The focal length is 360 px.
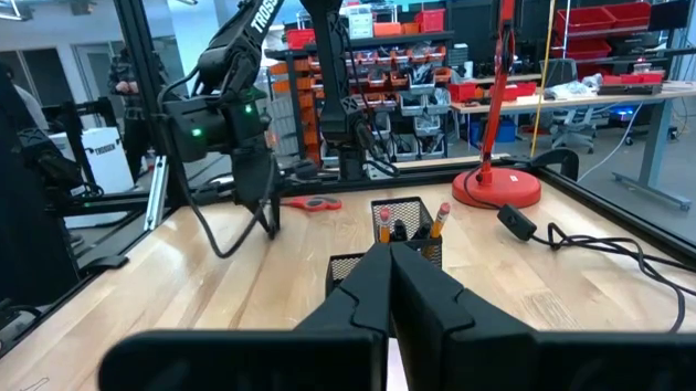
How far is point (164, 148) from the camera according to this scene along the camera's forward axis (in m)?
0.692

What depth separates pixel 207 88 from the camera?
0.476 m

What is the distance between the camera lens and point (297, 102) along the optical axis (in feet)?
8.337

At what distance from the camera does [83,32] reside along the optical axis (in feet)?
13.614

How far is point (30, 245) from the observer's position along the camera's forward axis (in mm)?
1137

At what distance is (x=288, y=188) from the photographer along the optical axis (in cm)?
73.3

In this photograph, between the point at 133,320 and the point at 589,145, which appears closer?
the point at 133,320

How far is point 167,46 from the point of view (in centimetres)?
457.0

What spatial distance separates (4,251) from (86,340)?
1100mm

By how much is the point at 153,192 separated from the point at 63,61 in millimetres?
4880

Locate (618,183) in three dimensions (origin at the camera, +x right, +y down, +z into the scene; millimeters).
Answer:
(2093, -90, 2703)

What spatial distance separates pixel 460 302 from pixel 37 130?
2.968 ft

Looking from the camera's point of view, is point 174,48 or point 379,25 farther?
point 174,48

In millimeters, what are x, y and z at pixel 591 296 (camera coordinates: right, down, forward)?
(251, 104, 360)

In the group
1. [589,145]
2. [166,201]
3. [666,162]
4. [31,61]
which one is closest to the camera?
[166,201]

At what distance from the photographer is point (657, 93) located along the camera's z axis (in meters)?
2.080

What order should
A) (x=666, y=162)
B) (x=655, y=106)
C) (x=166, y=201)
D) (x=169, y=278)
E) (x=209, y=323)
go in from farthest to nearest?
(x=666, y=162), (x=655, y=106), (x=166, y=201), (x=169, y=278), (x=209, y=323)

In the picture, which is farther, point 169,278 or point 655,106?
point 655,106

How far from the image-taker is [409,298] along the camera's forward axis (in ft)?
0.252

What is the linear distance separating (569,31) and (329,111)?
12.709 feet

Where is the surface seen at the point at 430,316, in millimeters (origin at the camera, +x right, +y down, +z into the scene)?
(15, 21, 63)

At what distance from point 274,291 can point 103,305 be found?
0.680 feet

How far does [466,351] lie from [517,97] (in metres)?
2.554
